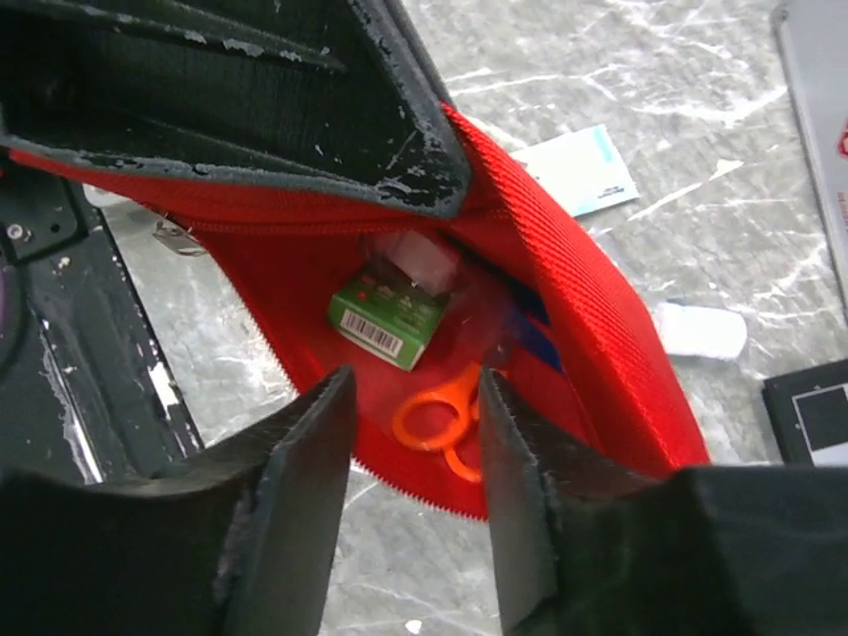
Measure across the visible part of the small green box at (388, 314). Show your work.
True size ≈ 3.1 cm
Edge pixels: (339, 290), (430, 336)
Size in the image = sqrt((430 - 339)^2 + (336 - 290)^2) = 102 px
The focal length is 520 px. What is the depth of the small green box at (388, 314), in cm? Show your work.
Distance from the camera = focal length * true size / size in the image = 520 * 3.1 / 102 = 15.8 cm
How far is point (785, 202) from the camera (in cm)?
37.6
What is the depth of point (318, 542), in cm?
10.9
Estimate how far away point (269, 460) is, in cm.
8.2
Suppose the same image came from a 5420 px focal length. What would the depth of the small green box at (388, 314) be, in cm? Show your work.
Distance from the camera = focal length * true size / size in the image = 5420 * 3.1 / 102 = 164.7 cm
